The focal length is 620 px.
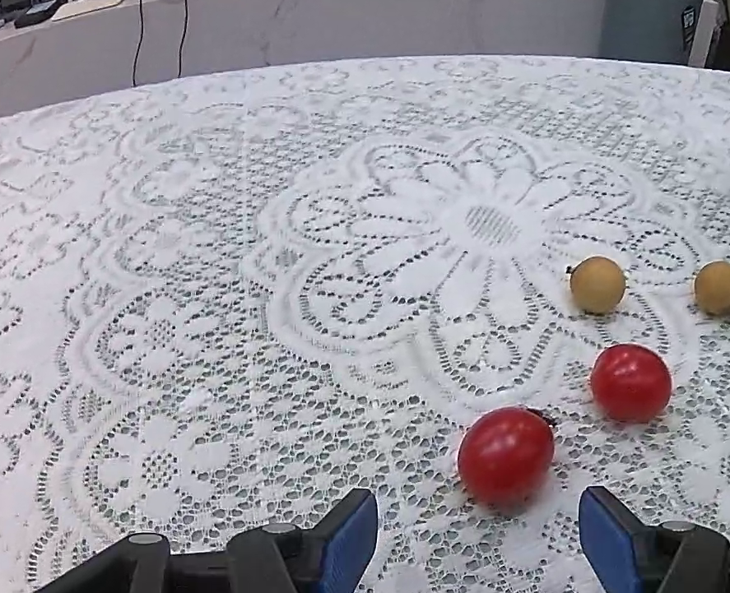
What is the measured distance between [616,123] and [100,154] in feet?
1.292

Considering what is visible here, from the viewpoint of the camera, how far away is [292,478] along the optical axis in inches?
8.34

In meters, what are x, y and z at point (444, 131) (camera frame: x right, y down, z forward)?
(0.052, -0.117, 0.420)

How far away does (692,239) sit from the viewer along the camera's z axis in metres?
0.316

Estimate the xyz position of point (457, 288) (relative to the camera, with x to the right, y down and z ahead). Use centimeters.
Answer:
(4.3, -0.4, 28.7)

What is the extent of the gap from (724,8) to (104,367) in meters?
2.107

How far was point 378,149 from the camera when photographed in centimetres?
40.1

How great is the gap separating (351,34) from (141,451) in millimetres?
1467

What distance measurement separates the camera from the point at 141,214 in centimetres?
35.3

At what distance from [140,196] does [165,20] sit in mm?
1252

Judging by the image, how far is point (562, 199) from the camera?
13.79 inches

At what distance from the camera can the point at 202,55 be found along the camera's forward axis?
146.0cm

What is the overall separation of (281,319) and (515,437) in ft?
0.414

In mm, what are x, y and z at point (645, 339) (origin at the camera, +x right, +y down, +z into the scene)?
(126, 18, 257)

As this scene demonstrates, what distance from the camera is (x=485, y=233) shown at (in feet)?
1.047

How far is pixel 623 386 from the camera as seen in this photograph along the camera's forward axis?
0.210 m

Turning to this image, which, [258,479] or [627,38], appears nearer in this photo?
[258,479]

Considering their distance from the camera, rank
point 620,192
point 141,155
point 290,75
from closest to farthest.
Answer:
point 620,192 < point 141,155 < point 290,75

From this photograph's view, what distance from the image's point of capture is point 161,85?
531 mm

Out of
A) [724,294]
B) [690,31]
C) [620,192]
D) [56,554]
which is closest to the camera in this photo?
[56,554]

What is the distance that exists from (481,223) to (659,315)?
0.107 metres

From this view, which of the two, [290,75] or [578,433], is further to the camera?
[290,75]

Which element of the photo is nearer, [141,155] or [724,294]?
[724,294]
